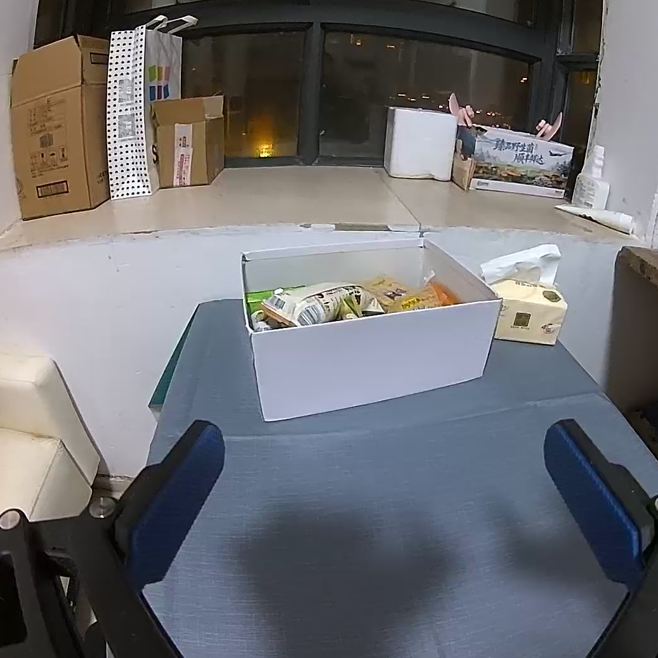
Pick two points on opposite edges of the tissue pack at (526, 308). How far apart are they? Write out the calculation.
Actual size ≈ 9.0 cm
Edge pixels: (523, 341), (530, 282)
Size in the image = √((530 - 523)² + (341 - 282)²) = 59 px
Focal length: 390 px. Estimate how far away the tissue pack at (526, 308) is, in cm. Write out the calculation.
Distance from the camera = focal length · actual size / size in the image = 390 · 9.0 / 59 = 59.5 cm
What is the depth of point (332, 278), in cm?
57.1
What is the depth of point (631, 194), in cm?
76.7
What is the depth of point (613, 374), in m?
0.950
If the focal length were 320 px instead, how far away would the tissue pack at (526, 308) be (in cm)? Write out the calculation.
Distance from the camera = focal length · actual size / size in the image = 320 · 9.0 / 59 = 48.8 cm
